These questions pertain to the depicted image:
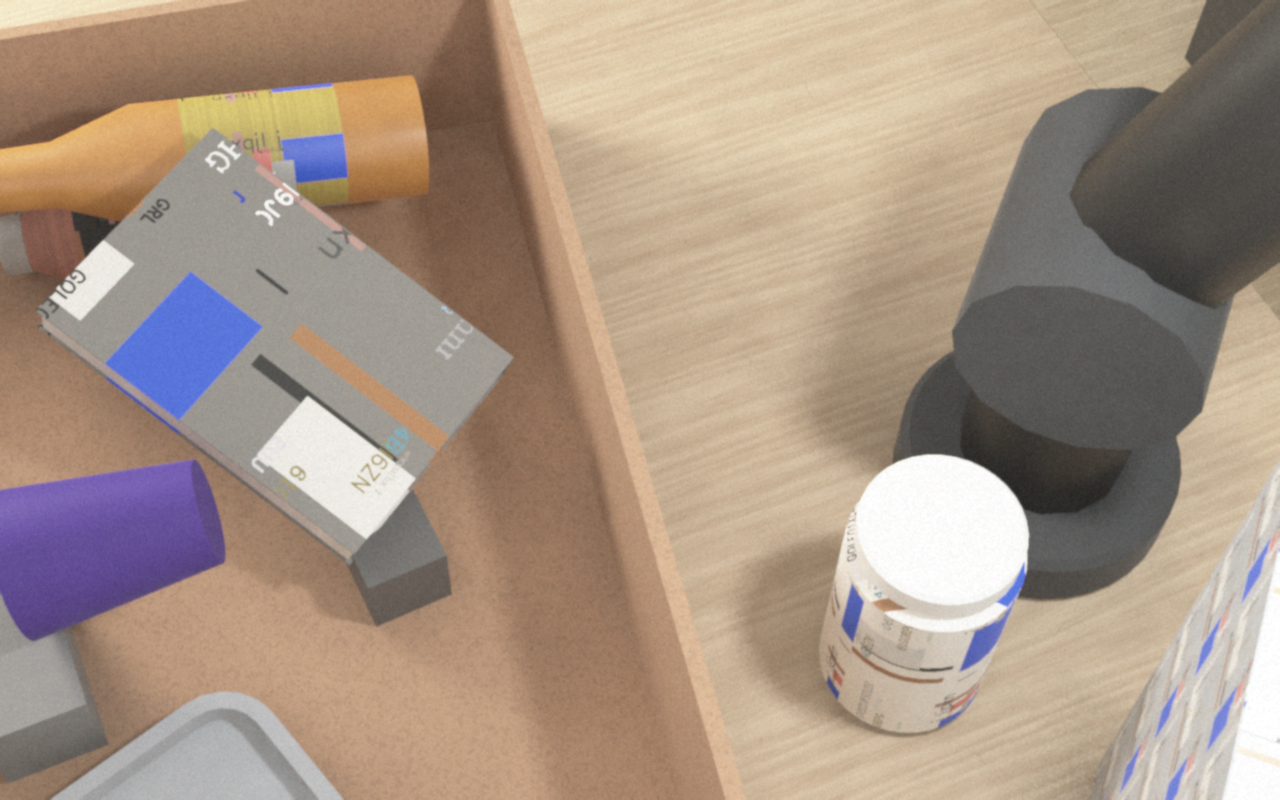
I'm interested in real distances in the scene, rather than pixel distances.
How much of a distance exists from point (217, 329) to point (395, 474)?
0.338 ft

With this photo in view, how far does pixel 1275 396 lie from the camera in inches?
37.10

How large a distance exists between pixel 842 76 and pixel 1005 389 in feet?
1.127

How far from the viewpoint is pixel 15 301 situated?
95.3cm

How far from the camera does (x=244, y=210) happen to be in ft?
2.798

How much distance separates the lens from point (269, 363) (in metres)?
0.832

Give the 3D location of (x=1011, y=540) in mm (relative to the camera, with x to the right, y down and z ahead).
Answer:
(150, 57, 746)

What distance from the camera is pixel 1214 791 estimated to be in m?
0.531

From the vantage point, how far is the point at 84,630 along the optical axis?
0.852 meters

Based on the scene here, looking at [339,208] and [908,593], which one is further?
[339,208]

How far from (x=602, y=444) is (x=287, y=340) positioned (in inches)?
5.91

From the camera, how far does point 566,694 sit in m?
0.840

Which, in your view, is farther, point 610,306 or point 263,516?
point 610,306

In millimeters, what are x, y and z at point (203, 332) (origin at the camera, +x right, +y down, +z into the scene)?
(-195, -30, 829)

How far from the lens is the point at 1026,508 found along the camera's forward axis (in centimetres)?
86.0

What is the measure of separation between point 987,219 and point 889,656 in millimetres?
317

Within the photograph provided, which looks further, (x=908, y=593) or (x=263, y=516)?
(x=263, y=516)

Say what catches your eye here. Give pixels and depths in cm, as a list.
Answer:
- jar (922, 592): 73.2 cm
- cup (103, 542): 75.9 cm
